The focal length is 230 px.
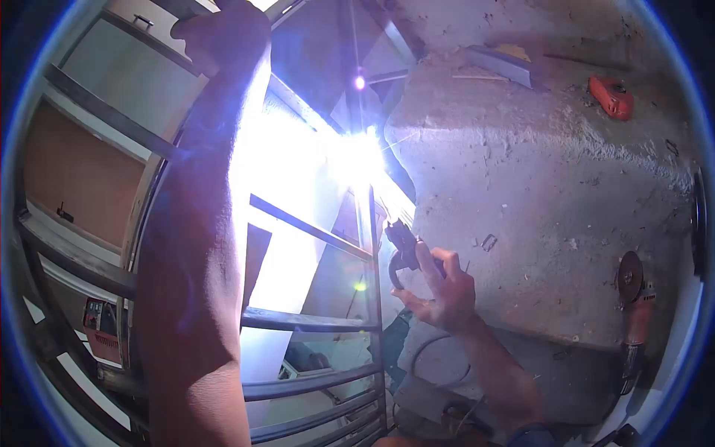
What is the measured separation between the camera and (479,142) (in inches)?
11.53

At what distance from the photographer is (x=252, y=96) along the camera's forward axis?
168 millimetres

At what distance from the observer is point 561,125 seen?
0.200 metres

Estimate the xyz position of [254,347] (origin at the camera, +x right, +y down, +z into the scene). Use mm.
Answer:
(-291, 339, 517)

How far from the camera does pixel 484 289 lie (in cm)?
38.4

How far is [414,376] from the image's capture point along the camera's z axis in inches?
23.30

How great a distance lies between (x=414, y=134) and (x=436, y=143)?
0.039 m

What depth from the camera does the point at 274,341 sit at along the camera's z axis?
53.9 cm

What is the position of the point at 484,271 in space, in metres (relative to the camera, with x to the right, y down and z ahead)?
(0.243, 0.091, 0.396)

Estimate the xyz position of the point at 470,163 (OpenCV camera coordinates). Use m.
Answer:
(0.189, -0.104, 0.349)

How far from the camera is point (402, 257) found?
307mm

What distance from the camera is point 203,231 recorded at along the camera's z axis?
0.366ft

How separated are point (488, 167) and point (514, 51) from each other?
0.252m

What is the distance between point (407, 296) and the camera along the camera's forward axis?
13.46 inches

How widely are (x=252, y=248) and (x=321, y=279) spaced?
1.134 feet
